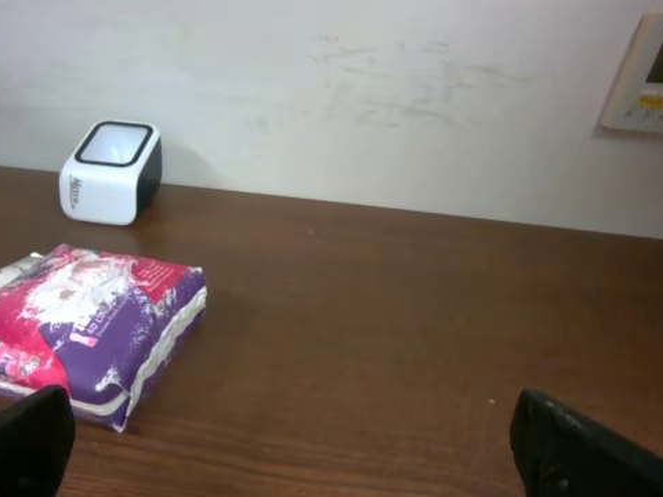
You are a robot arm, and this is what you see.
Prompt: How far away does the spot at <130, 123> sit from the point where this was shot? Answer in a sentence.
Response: From the viewpoint of this photo, the spot at <130, 123> is 21.3 inches away.

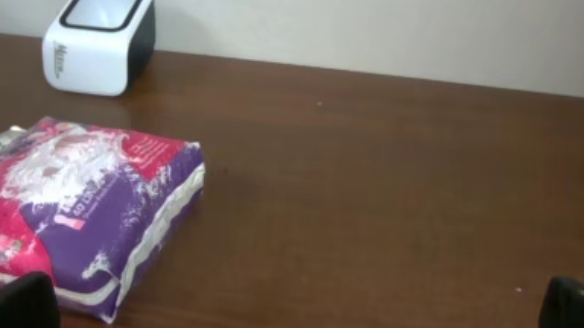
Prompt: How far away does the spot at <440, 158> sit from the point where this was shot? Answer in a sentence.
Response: From the viewpoint of this photo, the spot at <440, 158> is 18.3 inches away.

